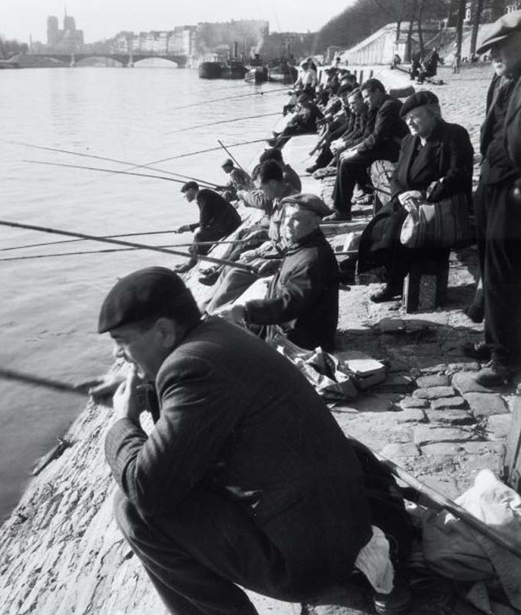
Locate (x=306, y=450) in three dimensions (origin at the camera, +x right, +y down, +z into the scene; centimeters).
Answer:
(13, 39, 221)

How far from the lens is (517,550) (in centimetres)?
271

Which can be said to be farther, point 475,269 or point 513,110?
point 475,269

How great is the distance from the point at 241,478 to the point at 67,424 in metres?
5.34

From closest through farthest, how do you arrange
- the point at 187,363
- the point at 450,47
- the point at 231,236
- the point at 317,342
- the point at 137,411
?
1. the point at 187,363
2. the point at 137,411
3. the point at 317,342
4. the point at 231,236
5. the point at 450,47

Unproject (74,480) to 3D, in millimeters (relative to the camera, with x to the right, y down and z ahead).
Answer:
(-1275, 1184, 5500)

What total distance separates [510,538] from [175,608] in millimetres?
1185

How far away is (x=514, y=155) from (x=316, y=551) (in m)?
2.46

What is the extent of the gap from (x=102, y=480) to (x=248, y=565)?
9.04 feet

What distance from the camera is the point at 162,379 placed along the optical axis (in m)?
2.17

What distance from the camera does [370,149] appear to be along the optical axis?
853cm

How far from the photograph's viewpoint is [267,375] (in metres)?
2.20

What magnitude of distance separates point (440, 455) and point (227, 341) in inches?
78.4

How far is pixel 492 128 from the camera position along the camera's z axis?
427 cm

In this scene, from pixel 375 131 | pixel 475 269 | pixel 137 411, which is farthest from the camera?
pixel 375 131

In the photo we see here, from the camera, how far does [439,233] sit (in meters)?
5.41

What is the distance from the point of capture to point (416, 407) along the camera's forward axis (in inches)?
175

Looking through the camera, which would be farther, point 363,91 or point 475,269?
point 363,91

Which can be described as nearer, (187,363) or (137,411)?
(187,363)

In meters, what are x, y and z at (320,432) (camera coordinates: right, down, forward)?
(0.17, 0.35, 2.25)

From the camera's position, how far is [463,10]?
120 feet

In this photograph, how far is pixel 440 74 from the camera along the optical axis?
34197 mm

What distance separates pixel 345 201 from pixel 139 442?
6.91 metres
